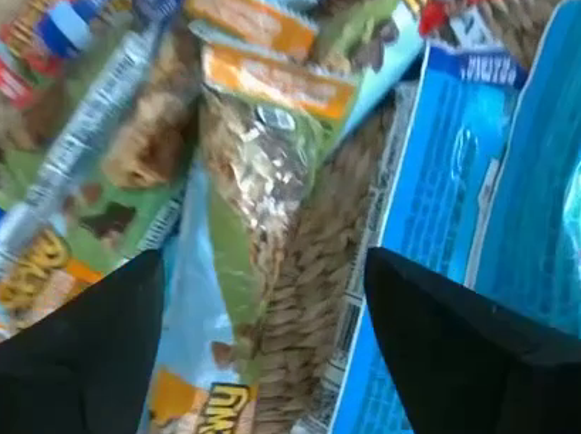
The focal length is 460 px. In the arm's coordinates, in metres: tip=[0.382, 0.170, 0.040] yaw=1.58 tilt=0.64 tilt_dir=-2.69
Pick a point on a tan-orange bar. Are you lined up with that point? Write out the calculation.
Tan-orange bar: at (257, 172)
Where the gripper would land if it went straight down: (279, 267)
Offset right in the picture ≈ -0.004 m
Offset up in the picture ≈ 0.024 m
Picture right, in the arm's axes = (cos(yaw), sin(yaw)) = (cos(1.58), sin(1.58)) = (-0.009, 1.000)
Picture up, in the arm's axes = (-sin(yaw), cos(yaw)) = (-1.000, -0.009)
Move = offset right × picture right + offset up × picture up = -0.004 × (-0.009, 1.000) + 0.024 × (-1.000, -0.009) = (-0.024, -0.004) m
New position = tip + move = (0.382, 0.170) + (-0.024, -0.004) = (0.358, 0.166) m
Distance to move = √((-0.024)² + (-0.004)²) = 0.024 m
Lined up (within 0.02 m)? 0.024 ≥ 0.02, so no
